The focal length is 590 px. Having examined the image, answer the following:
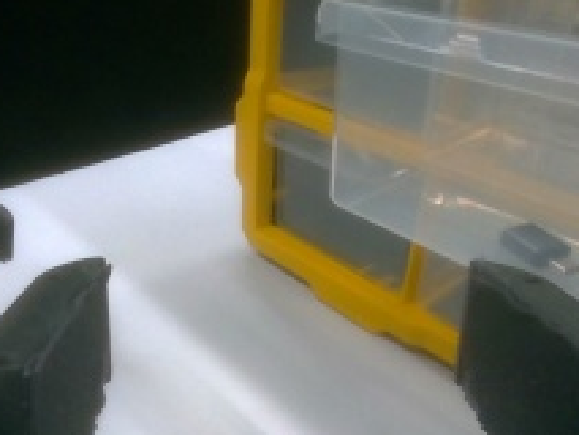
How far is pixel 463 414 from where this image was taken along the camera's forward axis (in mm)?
308

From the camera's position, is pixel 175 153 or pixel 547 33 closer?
pixel 547 33

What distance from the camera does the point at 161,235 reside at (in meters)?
0.448

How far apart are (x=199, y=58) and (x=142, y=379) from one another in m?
0.407

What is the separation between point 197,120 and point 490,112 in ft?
1.638

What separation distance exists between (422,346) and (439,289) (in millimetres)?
34

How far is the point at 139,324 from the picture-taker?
0.354 m

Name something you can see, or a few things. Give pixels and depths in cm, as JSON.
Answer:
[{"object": "organizer", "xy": [360, 286], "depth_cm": 36.6}]

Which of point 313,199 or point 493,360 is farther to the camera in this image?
point 313,199

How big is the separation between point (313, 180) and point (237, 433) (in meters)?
0.168

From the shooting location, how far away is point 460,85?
0.189 meters

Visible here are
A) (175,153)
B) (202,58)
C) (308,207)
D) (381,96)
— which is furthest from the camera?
(202,58)

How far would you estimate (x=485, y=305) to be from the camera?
0.095 meters

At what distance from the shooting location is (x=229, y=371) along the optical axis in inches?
12.75

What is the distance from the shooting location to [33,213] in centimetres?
46.7

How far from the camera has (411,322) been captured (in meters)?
0.338

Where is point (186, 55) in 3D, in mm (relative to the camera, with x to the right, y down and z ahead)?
(-109, -167, 617)

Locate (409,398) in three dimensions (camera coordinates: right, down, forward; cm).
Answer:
(6.3, 9.6, 31.5)
